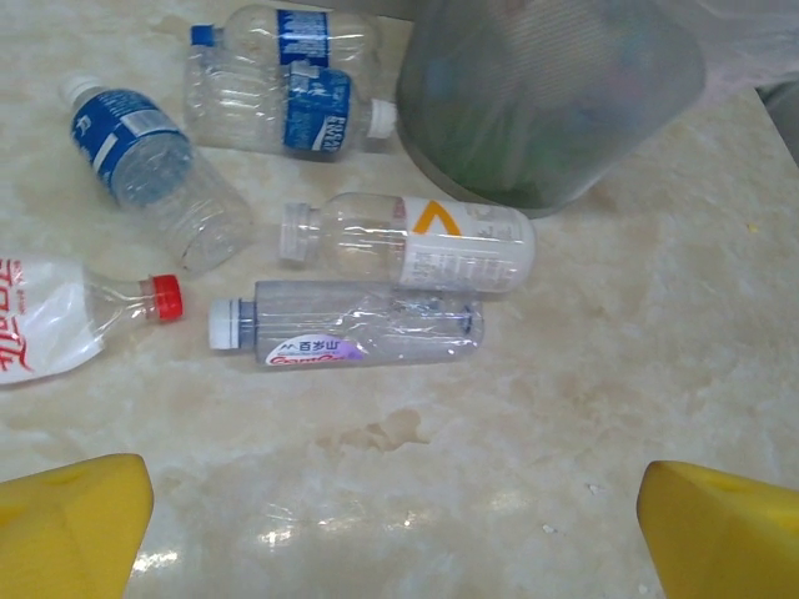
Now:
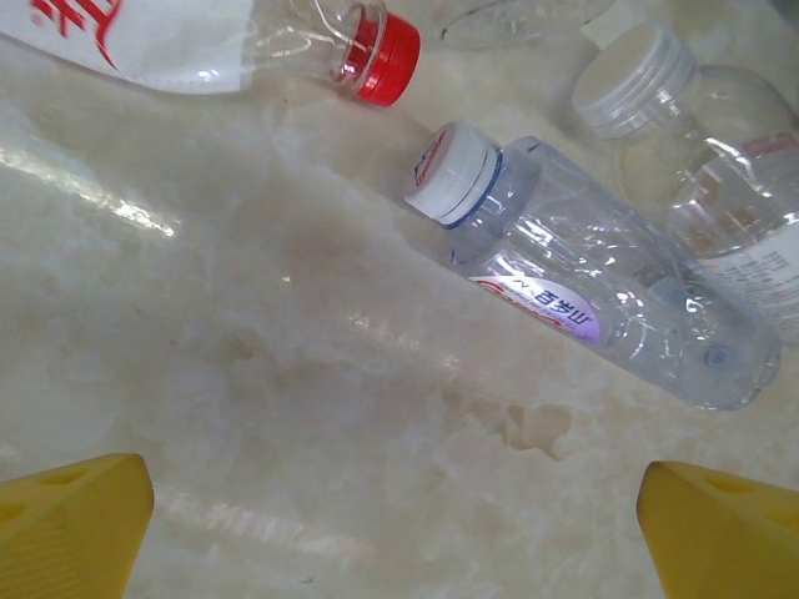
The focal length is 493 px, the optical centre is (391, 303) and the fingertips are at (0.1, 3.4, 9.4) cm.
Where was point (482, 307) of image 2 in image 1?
[307, 380]
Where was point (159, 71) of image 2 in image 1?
[57, 361]
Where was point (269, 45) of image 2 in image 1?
[102, 321]
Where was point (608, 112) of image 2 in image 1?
[290, 249]
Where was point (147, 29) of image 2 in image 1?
[43, 346]
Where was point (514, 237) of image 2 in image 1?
[264, 328]
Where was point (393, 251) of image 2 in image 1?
[234, 380]
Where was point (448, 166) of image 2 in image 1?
[213, 319]
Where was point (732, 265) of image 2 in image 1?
[410, 271]
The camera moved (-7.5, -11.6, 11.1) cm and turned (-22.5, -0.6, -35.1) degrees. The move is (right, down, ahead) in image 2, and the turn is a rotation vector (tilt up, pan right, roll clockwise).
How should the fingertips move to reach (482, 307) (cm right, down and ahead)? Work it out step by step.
In image 1: (307, 380)
Lens distortion: small
Corrected for the turn = (307, 380) rotated by (22.5, 0.6, 35.1) degrees = (339, 132)
Disparity in y = 132 − 307 = -175 px
Pixels from centre = 132 − 303 = -171 px
Depth = (focal length × move down − pixels from centre × move ahead) / disparity = (493 × (-11.6) − (-171) × 11.1) / (-175) = (-5718.8 − (-1898.1)) / (-175) = -3820.7 / (-175) = 21.8 cm
Right of the camera = (x − centre x) × depth / focal length = (482 − 391) × 21.8 / 493 = 4.0 cm
Down from the camera = (y − centre y) × depth / focal length = (307 − 303) × 21.8 / 493 = 0.2 cm
From the fingertips = (right, down, depth) − fingertips = (4.0, 0.2, 21.8) − (0.1, 3.4, 9.4) = (3.9, -3.2, 12.4) cm
Would the fingertips close on that exact spot? no
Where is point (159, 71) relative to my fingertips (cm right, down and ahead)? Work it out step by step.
In image 1: (57, 361)
Lens distortion: small
Corrected for the turn = (57, 361) rotated by (22.5, 0.6, 35.1) degrees = (118, -53)
Disparity in y = -53 − 71 = -124 px
Pixels from centre = -53 − 303 = -356 px
Depth = (focal length × move down − pixels from centre × move ahead) / disparity = (493 × (-11.6) − (-356) × 11.1) / (-124) = (-5718.8 − (-3951.6)) / (-124) = -1767.2 / (-124) = 14.3 cm
Right of the camera = (x − centre x) × depth / focal length = (159 − 391) × 14.3 / 493 = -6.7 cm
Down from the camera = (y − centre y) × depth / focal length = (71 − 303) × 14.3 / 493 = -6.7 cm
From the fingertips = (right, down, depth) − fingertips = (-6.7, -6.7, 14.3) − (0.1, 3.4, 9.4) = (-6.8, -10.1, 4.9) cm
Would the fingertips close on that exact spot? no
